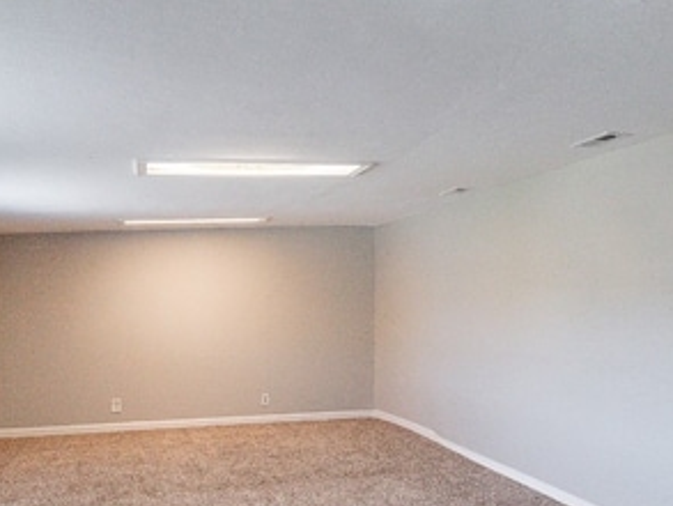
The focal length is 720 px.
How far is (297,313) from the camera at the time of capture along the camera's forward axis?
25.6ft

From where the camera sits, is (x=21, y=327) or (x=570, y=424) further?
(x=21, y=327)

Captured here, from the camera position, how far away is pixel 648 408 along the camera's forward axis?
366cm

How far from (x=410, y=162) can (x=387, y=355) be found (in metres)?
3.85

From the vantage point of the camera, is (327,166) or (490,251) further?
(490,251)

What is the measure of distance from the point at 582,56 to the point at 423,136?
3.83 ft

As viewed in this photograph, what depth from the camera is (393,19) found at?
6.86ft

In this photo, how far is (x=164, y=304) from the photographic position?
761 centimetres

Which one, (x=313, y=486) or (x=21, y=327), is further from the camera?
(x=21, y=327)

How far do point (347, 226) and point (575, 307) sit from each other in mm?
3852

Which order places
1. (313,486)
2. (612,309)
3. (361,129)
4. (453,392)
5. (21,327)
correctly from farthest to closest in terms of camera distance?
(21,327)
(453,392)
(313,486)
(612,309)
(361,129)

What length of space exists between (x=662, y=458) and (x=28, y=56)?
11.0 ft

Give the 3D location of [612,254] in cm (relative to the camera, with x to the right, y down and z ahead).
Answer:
(160, 1, 401)

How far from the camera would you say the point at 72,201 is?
534cm

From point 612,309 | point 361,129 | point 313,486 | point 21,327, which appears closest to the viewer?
point 361,129

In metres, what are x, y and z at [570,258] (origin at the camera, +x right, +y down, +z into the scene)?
(1.49, 0.04, 4.40)

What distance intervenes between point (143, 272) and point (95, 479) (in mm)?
2546

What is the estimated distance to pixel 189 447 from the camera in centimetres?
654

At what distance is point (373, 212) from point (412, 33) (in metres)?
4.48

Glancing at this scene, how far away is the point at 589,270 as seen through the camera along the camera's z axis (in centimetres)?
421

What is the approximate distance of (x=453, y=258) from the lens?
6.08m

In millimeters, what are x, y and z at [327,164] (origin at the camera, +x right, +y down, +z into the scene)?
(-32, -495, 4183)

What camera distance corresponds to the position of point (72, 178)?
14.4 feet
